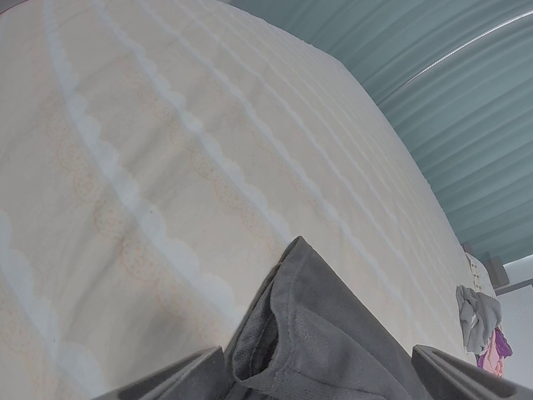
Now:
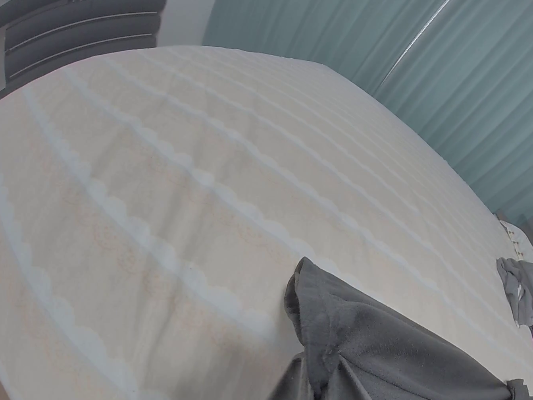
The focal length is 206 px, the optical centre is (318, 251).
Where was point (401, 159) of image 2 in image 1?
[390, 169]
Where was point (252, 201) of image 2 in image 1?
[236, 160]
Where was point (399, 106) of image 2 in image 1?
[399, 122]
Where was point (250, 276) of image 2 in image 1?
[215, 236]
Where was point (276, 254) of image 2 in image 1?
[249, 220]
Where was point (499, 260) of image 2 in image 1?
[459, 287]
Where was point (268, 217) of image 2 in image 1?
[249, 181]
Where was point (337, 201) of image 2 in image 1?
[323, 187]
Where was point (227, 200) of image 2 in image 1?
[211, 152]
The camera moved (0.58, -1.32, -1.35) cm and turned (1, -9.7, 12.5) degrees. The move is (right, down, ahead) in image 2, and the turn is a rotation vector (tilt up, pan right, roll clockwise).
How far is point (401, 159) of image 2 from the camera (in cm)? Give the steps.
Same point in image 1: (390, 169)
Lens distortion: too large to triangulate
Depth by eye ≈ 48.1 cm
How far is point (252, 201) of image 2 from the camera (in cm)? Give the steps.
Same point in image 1: (236, 160)
Lens distortion: too large to triangulate
Depth by eye ≈ 18.1 cm
